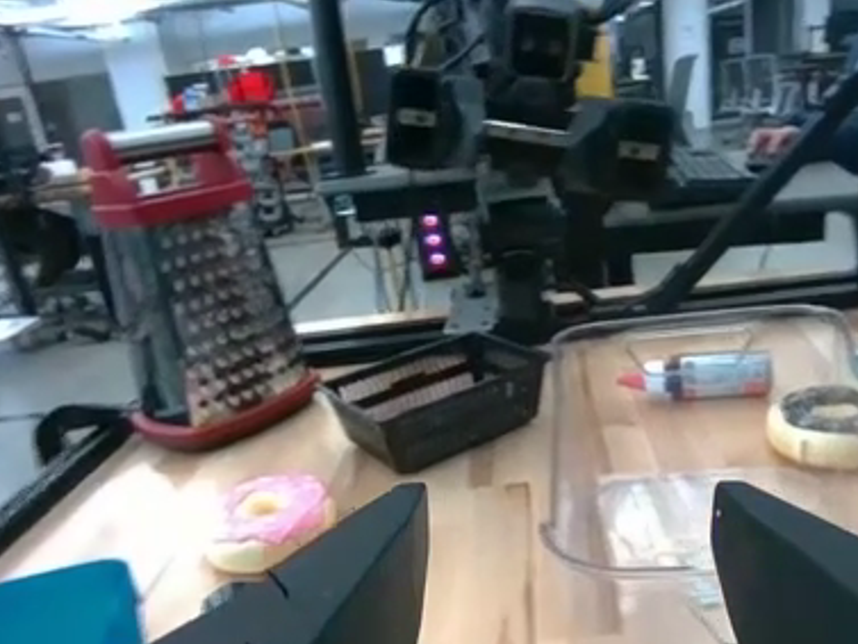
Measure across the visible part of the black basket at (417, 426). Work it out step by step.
Real span ≈ 15.8 cm
Opposite edges: (348, 435), (544, 361)
Span in pixels = sqrt((544 - 348)^2 + (435 - 361)^2) = 210 px
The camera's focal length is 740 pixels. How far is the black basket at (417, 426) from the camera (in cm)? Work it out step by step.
Distance from the camera = focal length * real span / span in pixels = 740 * 15.8 / 210 = 55.7 cm
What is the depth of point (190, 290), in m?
0.582
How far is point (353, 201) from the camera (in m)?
1.120
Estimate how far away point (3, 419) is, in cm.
324.4
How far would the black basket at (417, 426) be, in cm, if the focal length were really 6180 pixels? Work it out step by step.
Distance from the camera = focal length * real span / span in pixels = 6180 * 15.8 / 210 = 465.0 cm
